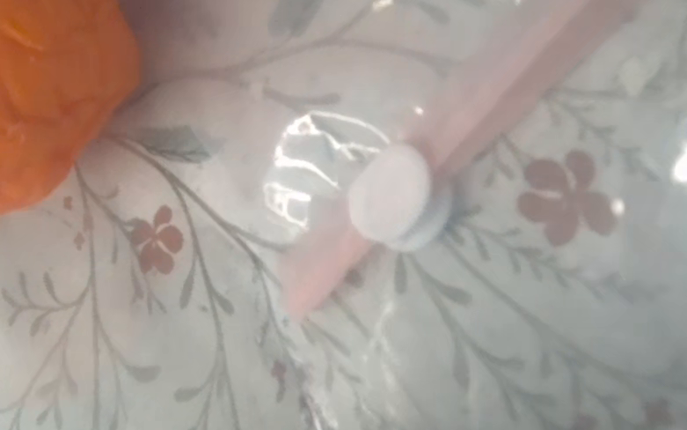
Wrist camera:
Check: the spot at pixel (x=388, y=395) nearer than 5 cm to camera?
No.

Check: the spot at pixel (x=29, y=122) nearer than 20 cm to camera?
Yes.

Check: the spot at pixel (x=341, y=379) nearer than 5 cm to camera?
No.

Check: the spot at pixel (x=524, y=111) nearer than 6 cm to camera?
No.

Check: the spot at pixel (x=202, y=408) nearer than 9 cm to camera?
No.

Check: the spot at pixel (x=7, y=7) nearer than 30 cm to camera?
Yes.

